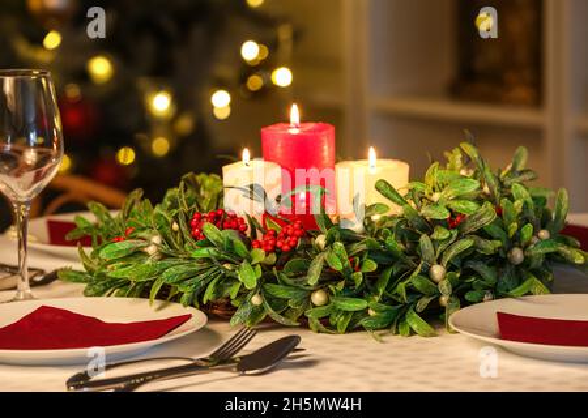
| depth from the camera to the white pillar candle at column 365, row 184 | 1.9 m |
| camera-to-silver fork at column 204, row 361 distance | 1.7 m |
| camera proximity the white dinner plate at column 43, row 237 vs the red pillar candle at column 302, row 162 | The red pillar candle |
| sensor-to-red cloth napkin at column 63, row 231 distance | 2.4 m |
